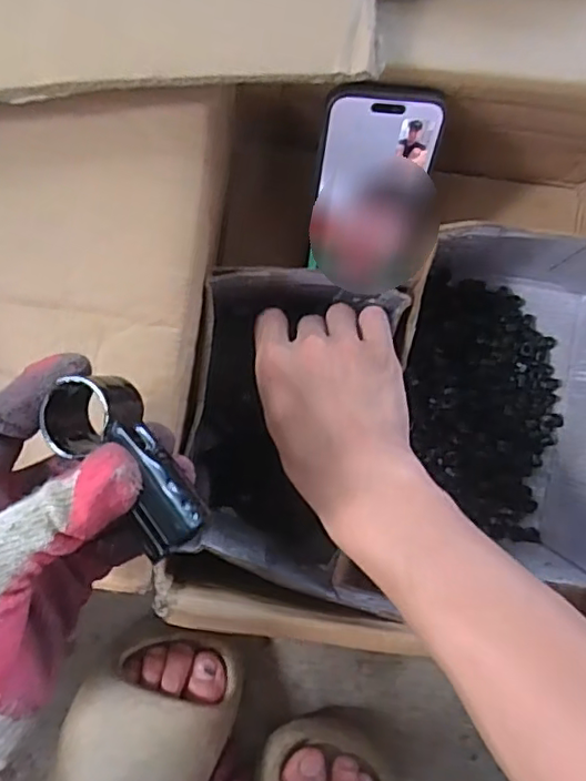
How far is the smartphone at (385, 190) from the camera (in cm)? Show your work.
Opposite edges: (386, 86), (367, 295)
Real size parallel to the image plane ≈ 13.5 cm
Apparent size = √((386 − 367)² + (295 − 86)²) = 210 px
Focal length ≈ 650 px
Distance = focal length × real size / apparent size = 650 × 13.5 / 210 = 41.8 cm
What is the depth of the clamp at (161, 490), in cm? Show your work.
Opposite edges: (54, 385), (199, 546)
Real size parallel to the image plane ≈ 8.9 cm
Apparent size = √((199 − 54)² + (546 − 385)²) = 217 px
Distance = focal length × real size / apparent size = 650 × 8.9 / 217 = 26.7 cm
